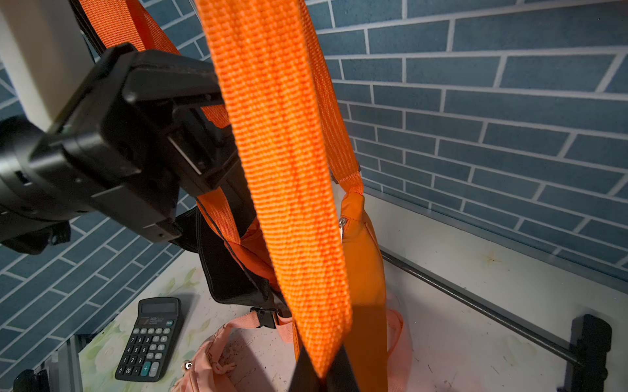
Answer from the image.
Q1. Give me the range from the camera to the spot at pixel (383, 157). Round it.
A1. 51 centimetres

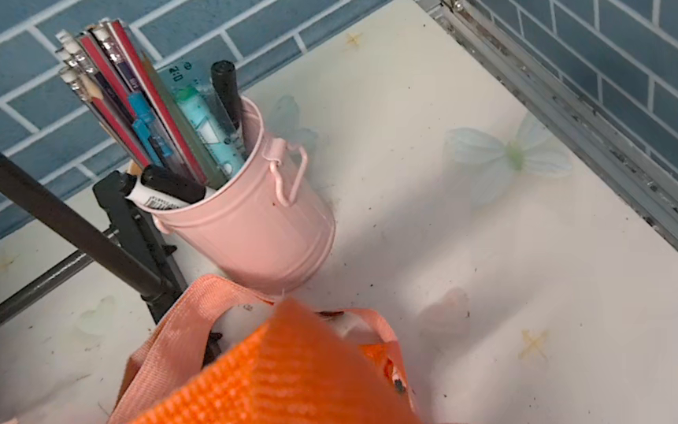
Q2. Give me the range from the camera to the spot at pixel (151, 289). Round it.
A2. 45 centimetres

